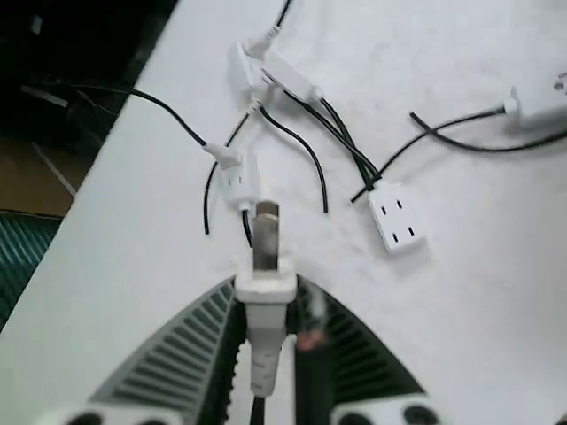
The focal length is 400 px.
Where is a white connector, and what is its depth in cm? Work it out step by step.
Position in the image: (391, 204)
Edge pixels: (380, 180), (408, 248)
Apparent span = sqrt((408 - 380)^2 + (248 - 180)^2) = 74 px
True span ≈ 5.8 cm
Depth = focal length * true span / apparent span = 400 * 5.8 / 74 = 31.4 cm
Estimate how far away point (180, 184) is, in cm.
43.1
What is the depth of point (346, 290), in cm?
32.5
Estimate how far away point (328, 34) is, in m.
0.362
